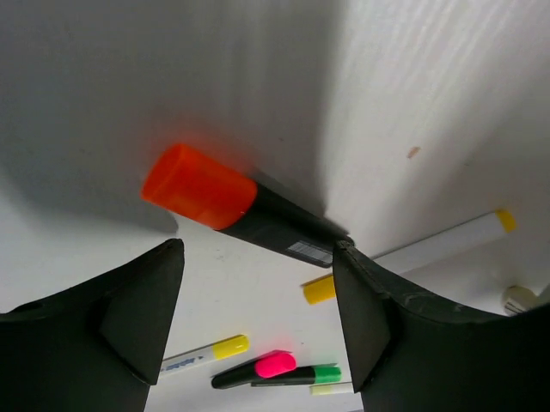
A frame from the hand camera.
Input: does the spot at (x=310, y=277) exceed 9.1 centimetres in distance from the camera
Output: Yes
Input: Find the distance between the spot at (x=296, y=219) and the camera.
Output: 14.1 centimetres
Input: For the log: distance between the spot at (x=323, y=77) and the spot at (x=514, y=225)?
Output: 14.0 centimetres
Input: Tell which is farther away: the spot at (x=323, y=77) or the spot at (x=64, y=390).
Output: The spot at (x=323, y=77)
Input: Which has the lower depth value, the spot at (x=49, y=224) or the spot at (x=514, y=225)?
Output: The spot at (x=49, y=224)
